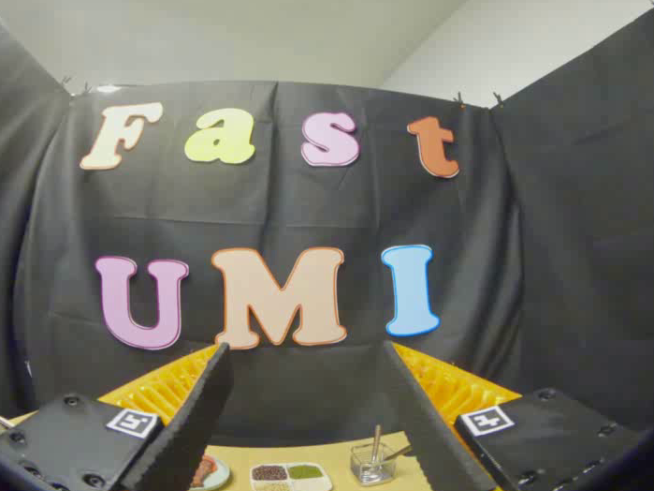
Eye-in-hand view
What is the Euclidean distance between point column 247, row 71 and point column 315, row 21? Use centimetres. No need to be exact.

~53 cm

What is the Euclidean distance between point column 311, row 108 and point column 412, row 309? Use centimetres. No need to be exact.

~69 cm

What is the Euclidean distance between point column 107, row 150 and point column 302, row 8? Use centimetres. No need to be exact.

~110 cm

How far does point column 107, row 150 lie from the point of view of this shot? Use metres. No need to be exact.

~0.71 m

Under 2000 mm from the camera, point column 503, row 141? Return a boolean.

true

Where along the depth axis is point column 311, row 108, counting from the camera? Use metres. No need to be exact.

~0.80 m

